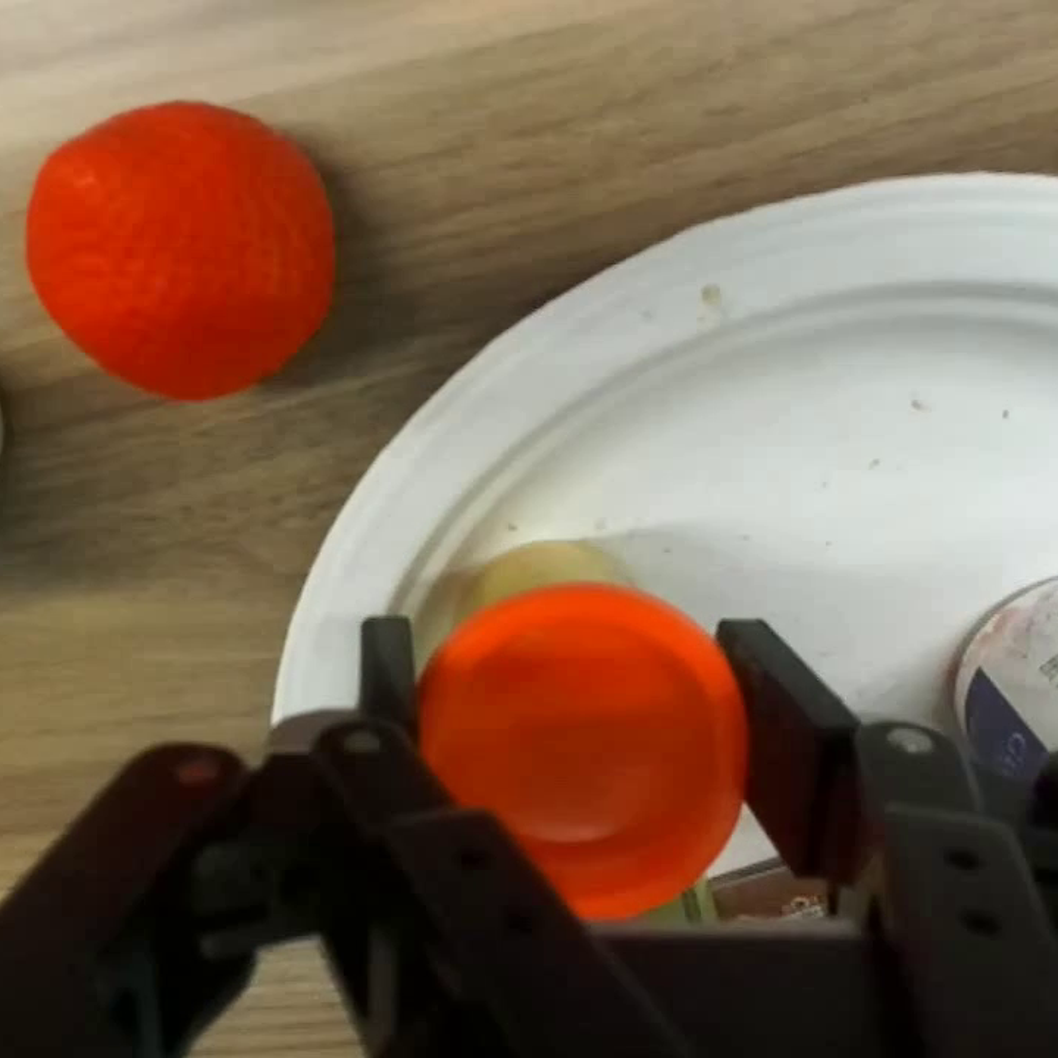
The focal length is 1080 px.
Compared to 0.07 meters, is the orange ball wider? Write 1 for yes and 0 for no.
0
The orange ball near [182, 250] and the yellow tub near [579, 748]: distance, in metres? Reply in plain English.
Estimated: 0.09 meters.
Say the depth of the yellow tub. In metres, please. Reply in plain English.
Approximately 0.16 meters.
